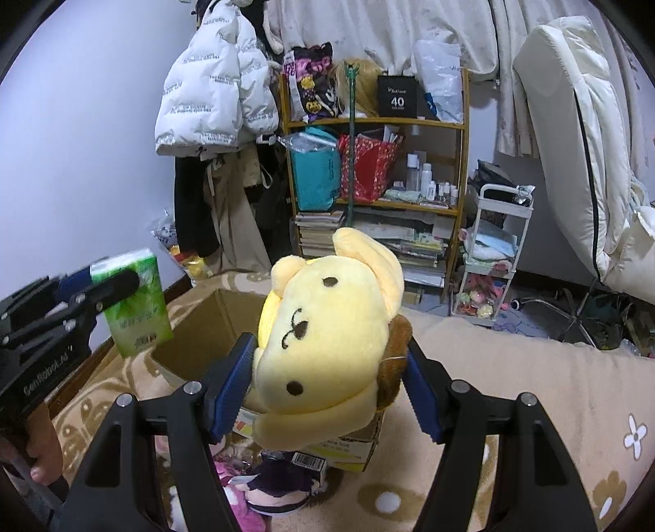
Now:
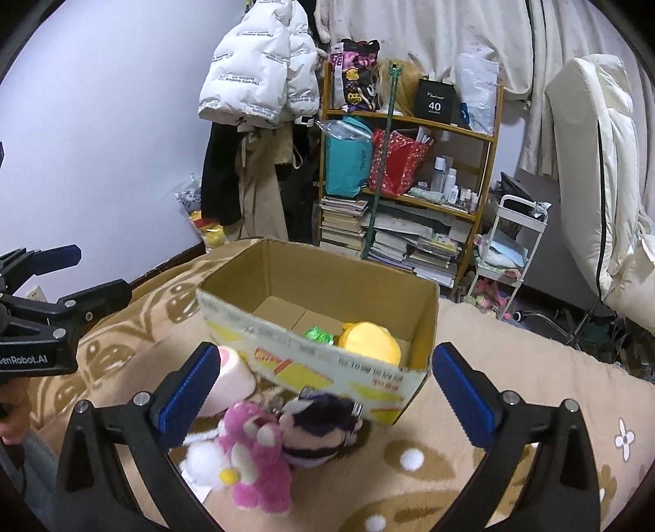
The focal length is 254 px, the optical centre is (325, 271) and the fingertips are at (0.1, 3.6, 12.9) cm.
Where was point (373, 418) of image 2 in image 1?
[341, 467]
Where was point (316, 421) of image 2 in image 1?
[273, 487]
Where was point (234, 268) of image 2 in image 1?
[188, 328]
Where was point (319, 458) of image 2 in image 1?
[286, 511]
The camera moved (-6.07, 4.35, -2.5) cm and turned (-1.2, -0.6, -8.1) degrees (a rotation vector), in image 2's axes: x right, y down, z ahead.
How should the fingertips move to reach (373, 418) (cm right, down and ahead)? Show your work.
In image 1: (341, 467)
Lens distortion: too large to triangulate
Depth ≈ 23.6 cm
Right of the camera ≈ 5.2 cm
Down from the camera ≈ 15.8 cm
From the fingertips = (right, down, depth) - fingertips = (5.2, 15.8, 23.6) - (0.1, 3.6, 12.9) = (5.1, 12.2, 10.7) cm
Is that point where the fingertips would close? no
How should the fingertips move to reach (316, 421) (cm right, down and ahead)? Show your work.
In image 1: (273, 487)
Lens distortion: too large to triangulate
Depth ≈ 16.7 cm
Right of the camera ≈ -0.7 cm
Down from the camera ≈ 11.3 cm
From the fingertips = (right, down, depth) - fingertips = (-0.7, 11.3, 16.7) - (0.1, 3.6, 12.9) = (-0.8, 7.7, 3.8) cm
Is that point where the fingertips would close? no
